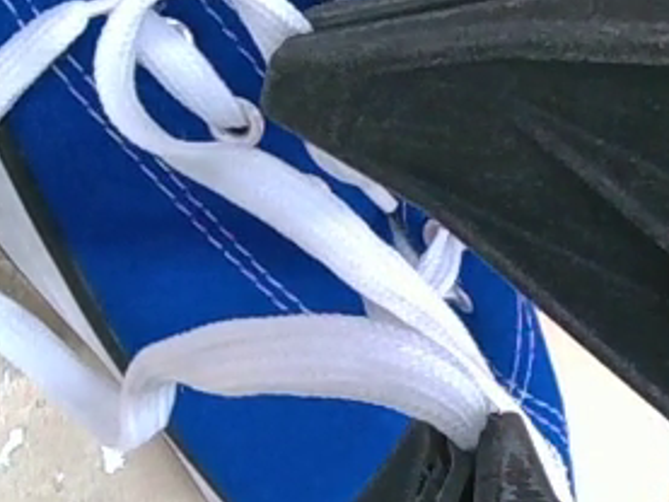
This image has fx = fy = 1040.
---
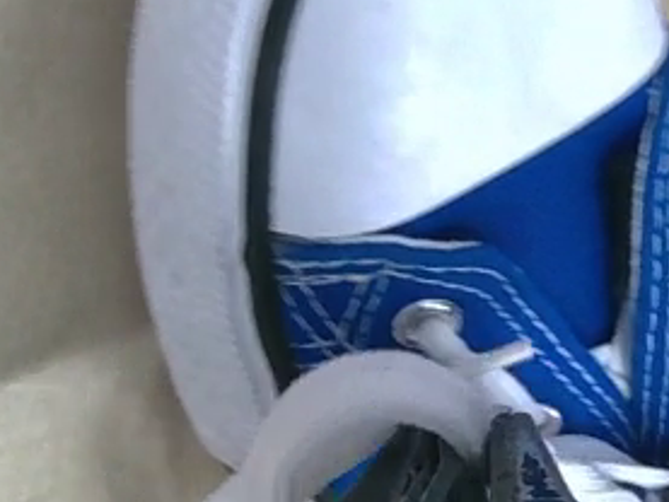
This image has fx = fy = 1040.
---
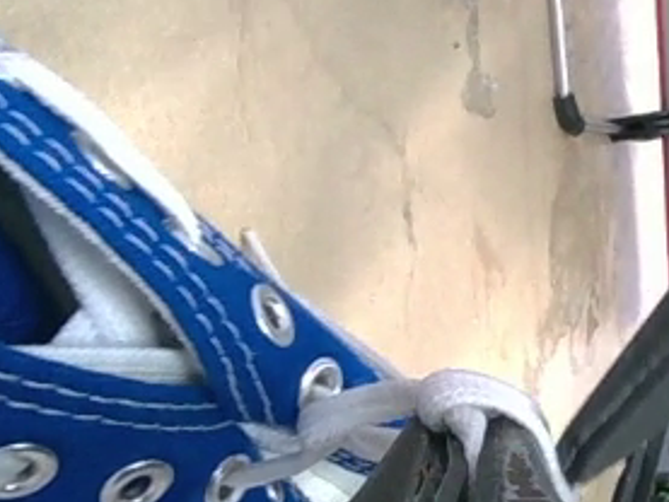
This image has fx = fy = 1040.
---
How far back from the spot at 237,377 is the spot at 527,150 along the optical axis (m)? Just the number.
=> 0.290
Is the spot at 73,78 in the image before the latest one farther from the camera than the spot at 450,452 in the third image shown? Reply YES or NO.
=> YES.
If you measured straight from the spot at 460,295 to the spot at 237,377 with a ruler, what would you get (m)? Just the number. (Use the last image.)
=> 0.226
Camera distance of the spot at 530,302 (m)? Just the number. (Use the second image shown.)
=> 0.147
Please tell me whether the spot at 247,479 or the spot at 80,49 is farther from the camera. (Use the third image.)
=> spot at 80,49
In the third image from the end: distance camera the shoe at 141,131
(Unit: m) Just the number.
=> 0.172
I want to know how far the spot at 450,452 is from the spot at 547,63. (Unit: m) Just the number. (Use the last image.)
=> 0.370
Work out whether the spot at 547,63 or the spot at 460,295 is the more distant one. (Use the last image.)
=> spot at 547,63
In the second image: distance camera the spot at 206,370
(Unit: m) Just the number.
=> 0.144
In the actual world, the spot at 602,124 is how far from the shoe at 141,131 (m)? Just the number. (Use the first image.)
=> 0.080
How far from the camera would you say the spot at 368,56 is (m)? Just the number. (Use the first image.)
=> 0.131
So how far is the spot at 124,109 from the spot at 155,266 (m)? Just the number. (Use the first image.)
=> 0.031
